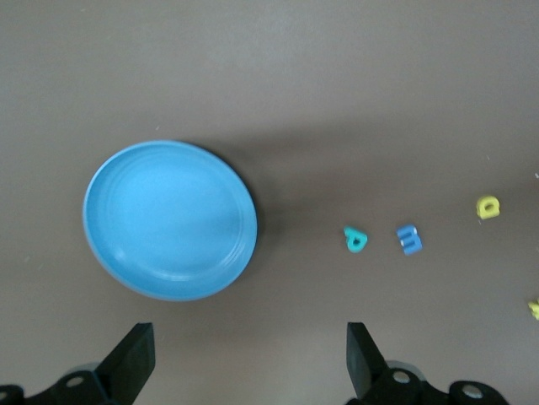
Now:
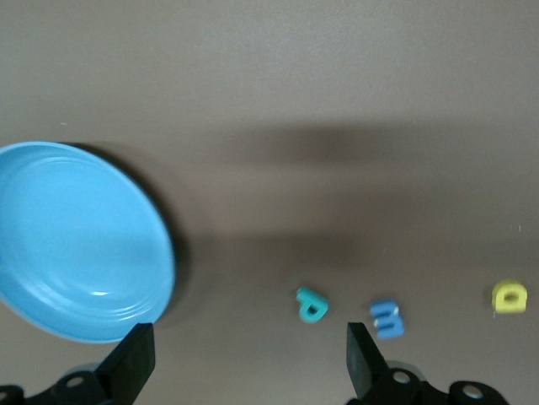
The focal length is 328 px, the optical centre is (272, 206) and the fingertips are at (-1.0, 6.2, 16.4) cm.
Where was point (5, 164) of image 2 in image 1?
[115, 166]
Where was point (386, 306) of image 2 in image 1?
[407, 229]
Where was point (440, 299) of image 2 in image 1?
[443, 217]
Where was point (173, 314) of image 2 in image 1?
[255, 259]
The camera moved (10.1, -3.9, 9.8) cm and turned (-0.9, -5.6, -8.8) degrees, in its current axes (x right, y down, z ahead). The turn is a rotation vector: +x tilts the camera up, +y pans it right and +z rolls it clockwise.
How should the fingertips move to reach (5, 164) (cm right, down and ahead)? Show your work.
In image 1: (115, 166)
Lens distortion: small
Without the rotation = (115, 166) rotated by (0.9, 5.6, 8.8) degrees = (160, 142)
Parallax in x = 160 − 5 = 155 px
Pixels from centre = 160 − 272 = -112 px
Depth = (focal length × move right − pixels from centre × move ahead) / parallax = (328 × 10.1 − (-112) × 9.8) / 155 = (3312.8 − (-1097.6)) / 155 = 4410.4 / 155 = 28.5 cm
Right of the camera ≈ -23.5 cm
Down from the camera ≈ -3.6 cm
From the fingertips = (right, down, depth) − fingertips = (-23.5, -3.6, 28.5) − (-1.0, 6.2, 16.4) = (-22.5, -9.8, 12.1) cm
Would closing now pinch that exact spot? no
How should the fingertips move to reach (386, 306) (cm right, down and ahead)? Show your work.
In image 1: (407, 229)
Lens distortion: small
Without the rotation = (407, 229) rotated by (0.9, 5.6, 8.8) degrees = (441, 249)
Parallax in y = 249 − 306 = -57 px
Pixels from centre = 249 − 206 = 43 px
Depth = (focal length × move down − pixels from centre × move ahead) / parallax = (328 × (-3.9) − 43 × 9.8) / (-57) = (-1279.2 − 421.4) / (-57) = -1700.6 / (-57) = 29.8 cm
Right of the camera ≈ 10.5 cm
Down from the camera ≈ 9.2 cm
From the fingertips = (right, down, depth) − fingertips = (10.5, 9.2, 29.8) − (-1.0, 6.2, 16.4) = (11.5, 3.0, 13.4) cm
Would closing now pinch that exact spot? no
